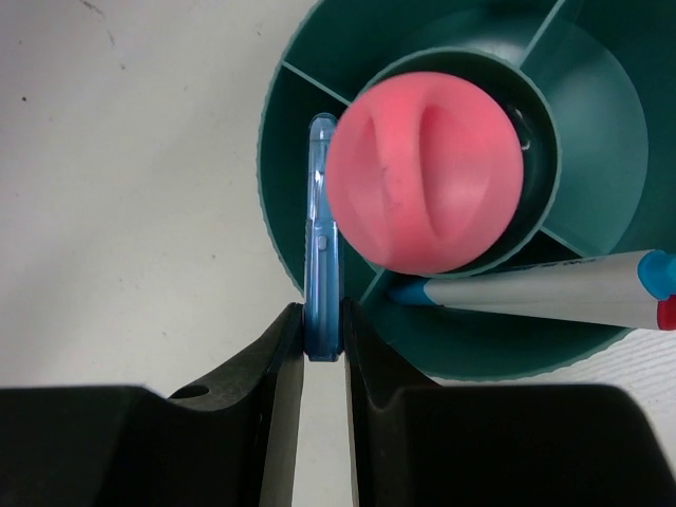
Q: what depth is the surface at <633, 310> at
Report lengths in mm.
A: 111
Q: Could you estimate how far the surface at <649, 257> is from the camera in mm?
A: 104
Q: Given the surface at <332, 224> and the surface at <302, 146>, return the one farther from the camera.
A: surface at <302, 146>
Q: Now find how far the surface at <141, 237> is from the surface at <24, 112>. Report lengths in mm.
A: 156
Q: i need the depth for the surface at <141, 237>
Report lengths in mm.
A: 325
Q: In the actual world, the surface at <332, 224> is how far from the surface at <541, 274> in mm?
A: 68
Q: Estimate the distance from the camera to the surface at <541, 274>. Report lengths in mm.
A: 131
